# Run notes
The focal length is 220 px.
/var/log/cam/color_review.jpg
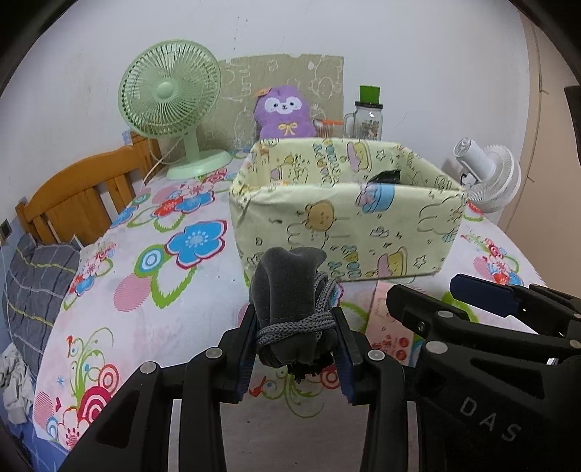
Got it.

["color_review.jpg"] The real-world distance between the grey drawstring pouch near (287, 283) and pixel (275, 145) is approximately 0.223 metres.
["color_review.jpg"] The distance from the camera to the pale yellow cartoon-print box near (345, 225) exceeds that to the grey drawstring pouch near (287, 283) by 0.067 metres.
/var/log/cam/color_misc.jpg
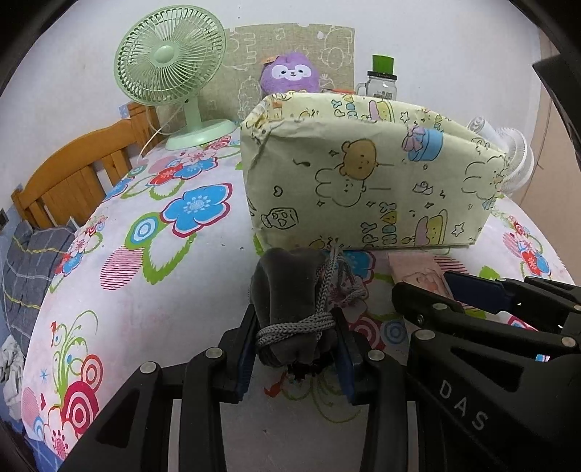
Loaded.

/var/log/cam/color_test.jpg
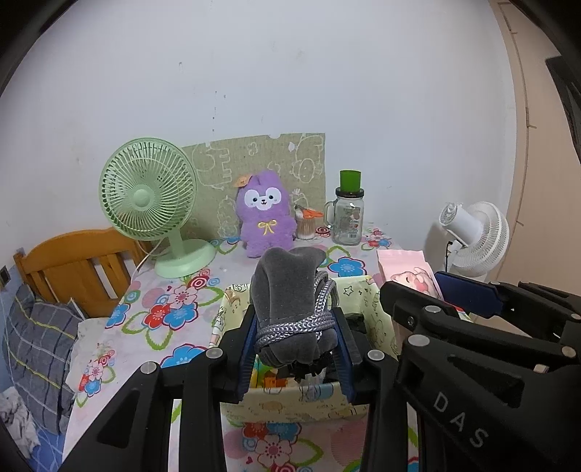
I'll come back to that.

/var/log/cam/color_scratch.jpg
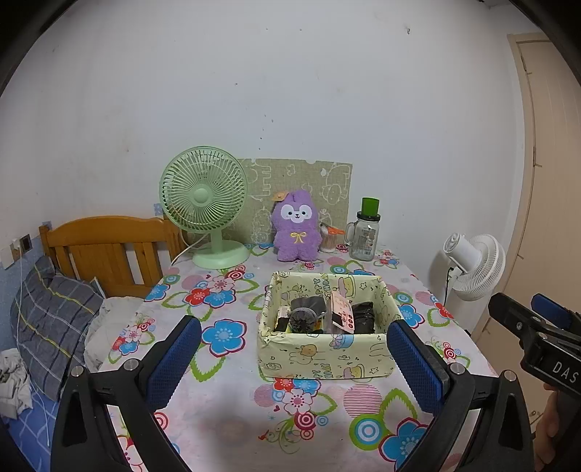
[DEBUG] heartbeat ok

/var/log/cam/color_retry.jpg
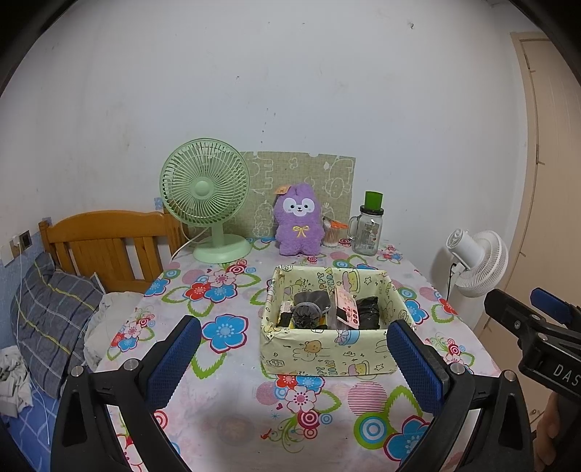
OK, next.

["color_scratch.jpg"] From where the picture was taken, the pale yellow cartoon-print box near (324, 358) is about 0.263 metres away.
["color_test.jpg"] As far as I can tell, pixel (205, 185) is 0.578 metres from the camera.
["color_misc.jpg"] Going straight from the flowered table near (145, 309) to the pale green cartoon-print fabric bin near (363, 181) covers 0.177 metres.
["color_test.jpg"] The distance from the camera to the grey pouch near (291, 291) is 0.090 metres.
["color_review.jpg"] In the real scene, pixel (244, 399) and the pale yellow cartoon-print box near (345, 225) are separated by 0.146 metres, point to point.
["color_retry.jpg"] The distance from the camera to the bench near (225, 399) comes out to 0.246 metres.
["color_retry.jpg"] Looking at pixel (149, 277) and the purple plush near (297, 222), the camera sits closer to the purple plush near (297, 222).
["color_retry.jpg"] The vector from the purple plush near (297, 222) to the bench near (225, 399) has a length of 0.489 metres.
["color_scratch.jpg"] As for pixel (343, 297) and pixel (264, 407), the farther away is pixel (343, 297).
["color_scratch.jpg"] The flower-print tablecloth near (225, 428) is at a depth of 0.211 metres.
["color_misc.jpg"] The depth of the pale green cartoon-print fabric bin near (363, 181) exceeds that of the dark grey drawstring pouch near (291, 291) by 0.030 metres.
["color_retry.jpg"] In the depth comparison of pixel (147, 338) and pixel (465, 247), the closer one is pixel (147, 338).
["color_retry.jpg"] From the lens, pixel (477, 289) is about 0.619 metres away.
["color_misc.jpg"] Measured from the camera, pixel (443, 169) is 0.109 metres away.
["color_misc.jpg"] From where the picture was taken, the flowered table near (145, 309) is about 0.142 metres away.
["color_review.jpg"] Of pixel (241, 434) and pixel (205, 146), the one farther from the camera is pixel (205, 146).
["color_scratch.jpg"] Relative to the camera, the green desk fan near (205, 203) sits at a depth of 0.478 metres.
